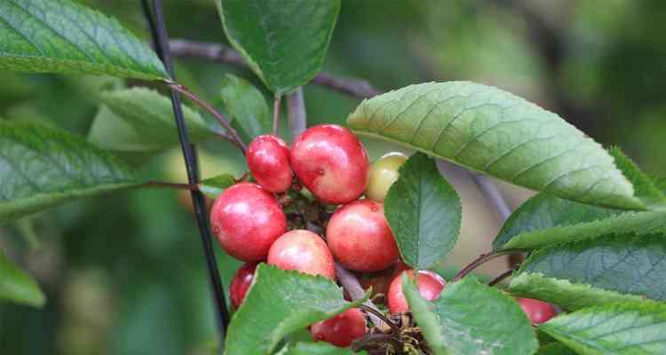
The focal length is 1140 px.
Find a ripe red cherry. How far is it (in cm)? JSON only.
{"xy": [330, 163], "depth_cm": 28.4}
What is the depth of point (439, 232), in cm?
28.6
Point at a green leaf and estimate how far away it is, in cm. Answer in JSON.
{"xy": [496, 140], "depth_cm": 26.1}
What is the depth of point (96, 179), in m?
0.313
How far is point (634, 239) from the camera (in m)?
0.272
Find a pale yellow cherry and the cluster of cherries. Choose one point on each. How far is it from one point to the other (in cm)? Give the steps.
Pale yellow cherry: at (384, 175), depth ~ 30.0 cm
Cluster of cherries: at (344, 229), depth ~ 28.3 cm
Offset in the image plane ~ 1.7 cm
Depth offset = 30.0 - 28.3 = 1.7 cm
Total distance = sqrt(offset in the image plane**2 + depth offset**2) = sqrt(1.7**2 + 1.7**2) = 2.4 cm
